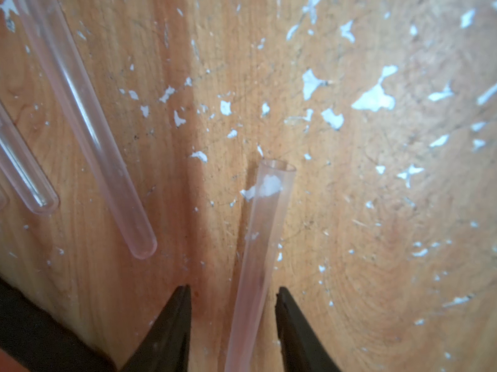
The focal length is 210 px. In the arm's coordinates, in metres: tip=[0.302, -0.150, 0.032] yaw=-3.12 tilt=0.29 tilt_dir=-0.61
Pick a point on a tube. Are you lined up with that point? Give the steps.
Tube: at (258, 231)
Going straight down, the gripper lands at: (243, 270)
Gap right in the image ≈ 0.007 m
Gap up in the image ≈ 0.023 m
Image right, in the arm's axes = (cos(yaw), sin(yaw)) = (cos(-3.12), sin(-3.12)) = (-1.000, -0.022)
Image up, in the arm's axes = (-sin(yaw), cos(yaw)) = (0.022, -1.000)
Move = gap right × image right + gap up × image up = 0.007 × (-1.000, -0.022) + 0.023 × (0.022, -1.000) = (-0.006, -0.023) m
Goal = tip + move = (0.302, -0.150) + (-0.006, -0.023) = (0.296, -0.173) m
Length of the move = √((-0.006)² + (-0.023)²) = 0.024 m
Lined up (within 0.02 m)? 0.024 ≥ 0.02, so no
